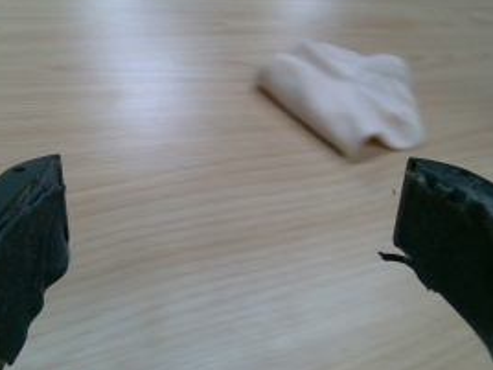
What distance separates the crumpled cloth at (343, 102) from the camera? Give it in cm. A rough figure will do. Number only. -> 24
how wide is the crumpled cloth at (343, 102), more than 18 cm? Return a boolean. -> false
